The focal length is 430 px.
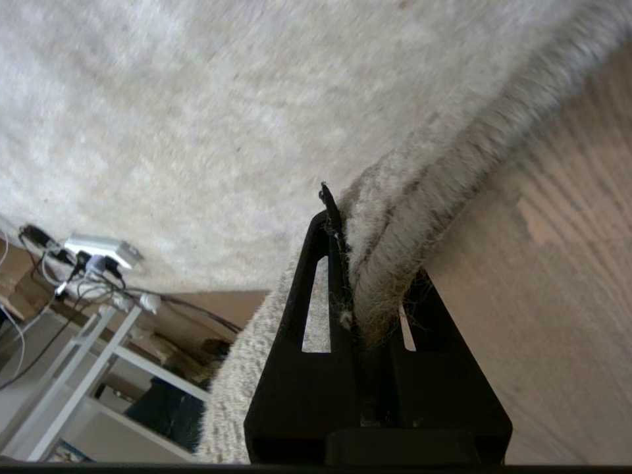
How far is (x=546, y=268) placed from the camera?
1.404 feet

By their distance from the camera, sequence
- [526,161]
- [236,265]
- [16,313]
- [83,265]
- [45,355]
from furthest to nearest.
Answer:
1. [45,355]
2. [16,313]
3. [83,265]
4. [236,265]
5. [526,161]

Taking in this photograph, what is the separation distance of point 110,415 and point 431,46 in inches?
56.92

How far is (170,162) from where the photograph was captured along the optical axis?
521 mm

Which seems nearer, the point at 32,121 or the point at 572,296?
the point at 572,296

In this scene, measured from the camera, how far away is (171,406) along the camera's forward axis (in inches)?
66.17

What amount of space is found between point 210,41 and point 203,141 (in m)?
0.132

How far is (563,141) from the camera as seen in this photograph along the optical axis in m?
0.311

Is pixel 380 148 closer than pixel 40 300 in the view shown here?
Yes

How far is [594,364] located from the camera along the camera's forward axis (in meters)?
0.519

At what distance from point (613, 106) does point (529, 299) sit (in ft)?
0.856

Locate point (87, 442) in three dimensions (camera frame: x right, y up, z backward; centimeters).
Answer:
(-78.8, -71.1, -146.6)

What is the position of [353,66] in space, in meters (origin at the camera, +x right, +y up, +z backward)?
(0.026, 0.119, -0.302)

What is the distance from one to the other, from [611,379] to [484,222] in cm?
30.9

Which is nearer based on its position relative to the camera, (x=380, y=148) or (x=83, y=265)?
(x=380, y=148)

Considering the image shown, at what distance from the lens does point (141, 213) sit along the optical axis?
69.5 centimetres

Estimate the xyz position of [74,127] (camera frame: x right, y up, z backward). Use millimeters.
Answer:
(-308, 140, -550)

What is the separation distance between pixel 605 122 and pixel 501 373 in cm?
46.9

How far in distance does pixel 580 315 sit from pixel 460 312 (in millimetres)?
138

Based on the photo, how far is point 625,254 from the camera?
14.73 inches

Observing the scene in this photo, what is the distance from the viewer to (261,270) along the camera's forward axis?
677 millimetres

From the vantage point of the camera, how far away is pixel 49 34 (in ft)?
1.362

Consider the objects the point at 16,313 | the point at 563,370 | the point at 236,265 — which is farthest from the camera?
the point at 16,313
